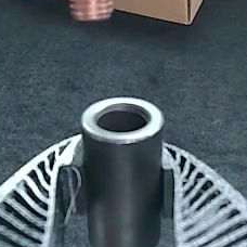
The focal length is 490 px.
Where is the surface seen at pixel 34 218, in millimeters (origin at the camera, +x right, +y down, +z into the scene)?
(-18, 19, 102)

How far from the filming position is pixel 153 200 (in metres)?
0.123

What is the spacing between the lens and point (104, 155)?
0.376ft

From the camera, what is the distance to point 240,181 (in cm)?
26.2

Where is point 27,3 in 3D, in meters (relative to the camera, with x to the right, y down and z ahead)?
(-0.075, -0.093, 0.379)

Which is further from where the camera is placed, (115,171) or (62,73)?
(62,73)

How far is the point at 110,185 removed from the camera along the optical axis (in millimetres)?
118

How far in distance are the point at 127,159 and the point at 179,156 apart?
0.018 m

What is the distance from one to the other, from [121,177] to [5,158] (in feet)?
0.619

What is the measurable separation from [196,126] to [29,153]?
0.099 m

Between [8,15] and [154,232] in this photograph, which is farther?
[8,15]

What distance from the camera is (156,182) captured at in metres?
0.122

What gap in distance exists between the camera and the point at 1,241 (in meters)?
0.096

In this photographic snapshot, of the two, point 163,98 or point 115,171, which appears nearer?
point 115,171

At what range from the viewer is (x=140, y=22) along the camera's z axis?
349 millimetres

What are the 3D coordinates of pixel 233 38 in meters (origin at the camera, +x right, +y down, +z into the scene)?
(0.075, -0.058, 0.326)

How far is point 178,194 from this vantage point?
0.111 metres

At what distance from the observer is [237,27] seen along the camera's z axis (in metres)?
0.332

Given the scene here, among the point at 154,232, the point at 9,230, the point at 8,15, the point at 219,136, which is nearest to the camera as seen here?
the point at 9,230

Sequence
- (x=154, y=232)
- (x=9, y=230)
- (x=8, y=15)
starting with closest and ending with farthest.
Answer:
(x=9, y=230)
(x=154, y=232)
(x=8, y=15)

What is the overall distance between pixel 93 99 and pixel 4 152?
6.2 centimetres

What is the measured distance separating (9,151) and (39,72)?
6.3 centimetres
